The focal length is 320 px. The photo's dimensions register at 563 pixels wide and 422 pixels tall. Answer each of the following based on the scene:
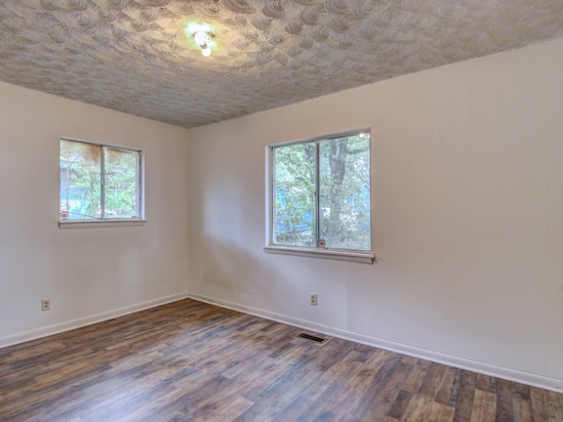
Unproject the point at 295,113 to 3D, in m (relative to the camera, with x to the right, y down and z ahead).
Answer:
(0.16, -1.10, 3.57)

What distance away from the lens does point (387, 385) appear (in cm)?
234

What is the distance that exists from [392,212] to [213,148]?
256 cm

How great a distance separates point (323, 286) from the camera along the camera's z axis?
3.34 m

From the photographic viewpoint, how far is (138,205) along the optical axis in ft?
13.5

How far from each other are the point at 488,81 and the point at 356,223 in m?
1.59

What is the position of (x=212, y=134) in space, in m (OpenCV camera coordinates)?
(-0.95, -1.06, 4.36)

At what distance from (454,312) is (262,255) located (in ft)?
6.82

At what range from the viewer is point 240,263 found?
4.08 meters

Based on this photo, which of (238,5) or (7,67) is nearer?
(238,5)

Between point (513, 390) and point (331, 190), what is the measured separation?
7.09 feet

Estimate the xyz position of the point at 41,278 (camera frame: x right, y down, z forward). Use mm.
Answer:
(-2445, 683, 3152)

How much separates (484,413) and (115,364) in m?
2.71

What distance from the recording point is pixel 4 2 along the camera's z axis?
1.77 meters

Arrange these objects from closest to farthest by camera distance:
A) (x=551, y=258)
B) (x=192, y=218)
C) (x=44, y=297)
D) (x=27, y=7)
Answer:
(x=27, y=7), (x=551, y=258), (x=44, y=297), (x=192, y=218)

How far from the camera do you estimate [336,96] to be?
3.26m

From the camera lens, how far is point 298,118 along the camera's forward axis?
3551mm

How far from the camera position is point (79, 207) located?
3496mm

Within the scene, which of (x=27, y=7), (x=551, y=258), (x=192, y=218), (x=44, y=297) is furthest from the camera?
(x=192, y=218)

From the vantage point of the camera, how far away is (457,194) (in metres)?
2.62

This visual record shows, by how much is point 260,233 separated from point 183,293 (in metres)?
1.65

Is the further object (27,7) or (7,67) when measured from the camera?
(7,67)

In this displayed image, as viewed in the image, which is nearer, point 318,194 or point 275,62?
point 275,62
